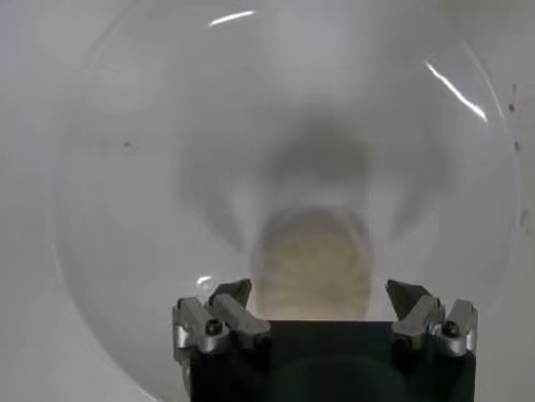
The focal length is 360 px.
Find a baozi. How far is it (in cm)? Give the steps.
Location: (312, 262)
Opposite edges: (260, 264), (370, 264)
Size in the image = 370 − 260 = 110 px
Actual size ≈ 8.1 cm
Distance = focal length × actual size / size in the image = 360 × 8.1 / 110 = 26.5 cm
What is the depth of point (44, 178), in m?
0.24
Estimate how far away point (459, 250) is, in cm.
27.5
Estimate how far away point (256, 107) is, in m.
0.25
